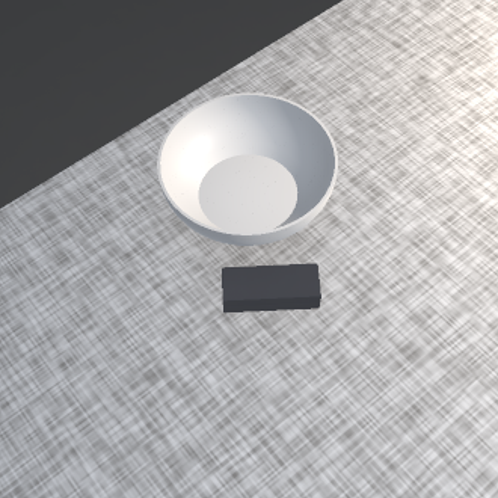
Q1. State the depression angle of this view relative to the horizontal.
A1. Approx. 58 deg

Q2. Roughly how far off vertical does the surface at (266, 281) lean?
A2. Approx. 90 deg

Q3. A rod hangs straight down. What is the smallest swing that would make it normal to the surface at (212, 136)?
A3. Approx. 50 deg

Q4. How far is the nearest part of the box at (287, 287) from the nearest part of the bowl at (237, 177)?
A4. Approx. 2.0 centimeters

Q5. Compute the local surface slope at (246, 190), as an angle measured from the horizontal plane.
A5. Approx. 0 deg

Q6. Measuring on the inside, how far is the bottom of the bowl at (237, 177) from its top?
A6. Approx. 5.4 centimeters

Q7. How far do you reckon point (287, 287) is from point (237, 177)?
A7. Approx. 15.6 centimeters

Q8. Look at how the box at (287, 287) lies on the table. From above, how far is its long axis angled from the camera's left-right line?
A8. Approx. 3 deg

